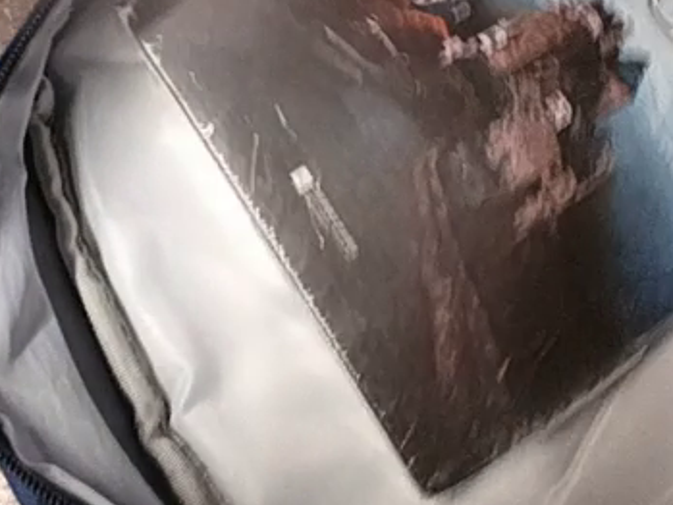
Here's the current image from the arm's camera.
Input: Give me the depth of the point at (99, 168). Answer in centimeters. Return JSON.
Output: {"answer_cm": 17.1}
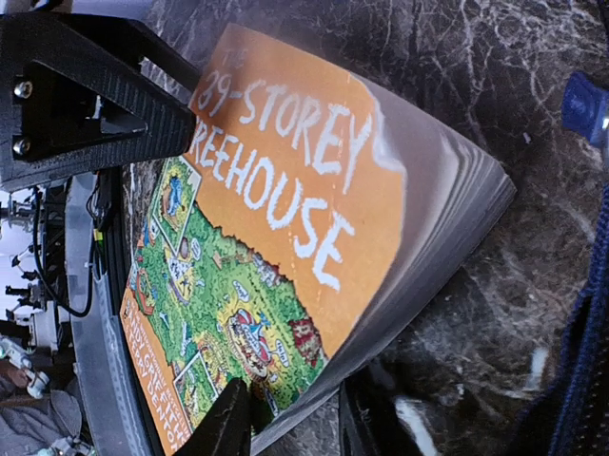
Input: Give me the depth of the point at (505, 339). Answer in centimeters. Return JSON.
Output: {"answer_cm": 6.2}
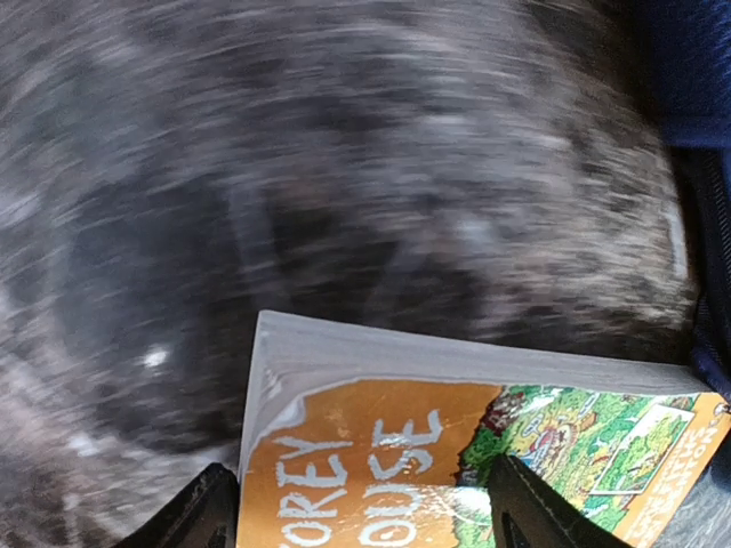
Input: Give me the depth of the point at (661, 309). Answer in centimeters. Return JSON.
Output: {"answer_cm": 11.8}
